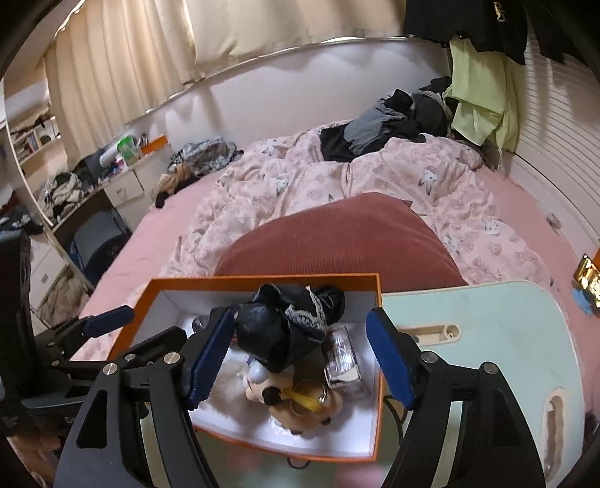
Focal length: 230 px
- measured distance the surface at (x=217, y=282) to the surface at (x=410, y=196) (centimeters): 51.1
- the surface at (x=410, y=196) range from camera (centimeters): 52.7
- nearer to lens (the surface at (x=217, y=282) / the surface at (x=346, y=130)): surface at (x=217, y=282)
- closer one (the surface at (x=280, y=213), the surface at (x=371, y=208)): surface at (x=371, y=208)
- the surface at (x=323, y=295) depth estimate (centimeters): 15.7
